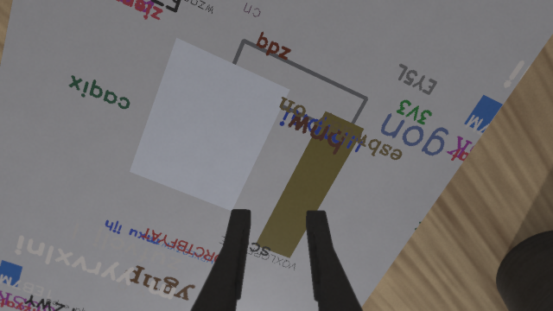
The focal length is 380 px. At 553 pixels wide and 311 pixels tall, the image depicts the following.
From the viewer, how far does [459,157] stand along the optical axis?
0.184 metres

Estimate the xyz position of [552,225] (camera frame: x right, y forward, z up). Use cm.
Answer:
(14.5, 19.9, -3.6)

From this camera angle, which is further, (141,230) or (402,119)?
(141,230)

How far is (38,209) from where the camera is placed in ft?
0.625

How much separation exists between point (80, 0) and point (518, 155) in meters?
0.208

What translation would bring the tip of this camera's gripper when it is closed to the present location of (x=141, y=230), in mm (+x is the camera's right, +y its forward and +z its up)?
(-71, 55, -16)

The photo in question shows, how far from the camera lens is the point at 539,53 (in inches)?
6.52

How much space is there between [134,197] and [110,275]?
0.169 ft

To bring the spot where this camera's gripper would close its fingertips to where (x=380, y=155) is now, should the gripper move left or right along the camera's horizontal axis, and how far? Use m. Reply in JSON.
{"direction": "right", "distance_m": 0.049}

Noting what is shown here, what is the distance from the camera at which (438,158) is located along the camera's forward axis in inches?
7.23

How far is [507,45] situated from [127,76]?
16.6 centimetres

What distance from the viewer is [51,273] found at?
20.5cm

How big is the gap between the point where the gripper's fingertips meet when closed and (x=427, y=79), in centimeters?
9.2

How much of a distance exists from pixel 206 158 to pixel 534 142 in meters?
0.157

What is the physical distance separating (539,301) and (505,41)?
0.386 ft

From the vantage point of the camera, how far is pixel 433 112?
0.175m

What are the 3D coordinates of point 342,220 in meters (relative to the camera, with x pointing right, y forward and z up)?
(0.034, 0.196, -0.034)

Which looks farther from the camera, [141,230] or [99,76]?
[141,230]

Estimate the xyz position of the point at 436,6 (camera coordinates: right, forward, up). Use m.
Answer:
(0.067, 0.158, 0.062)

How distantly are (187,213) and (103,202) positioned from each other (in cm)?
4.2

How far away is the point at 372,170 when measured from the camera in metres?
0.185

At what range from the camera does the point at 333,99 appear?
17.2cm

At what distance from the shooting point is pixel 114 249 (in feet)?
0.657
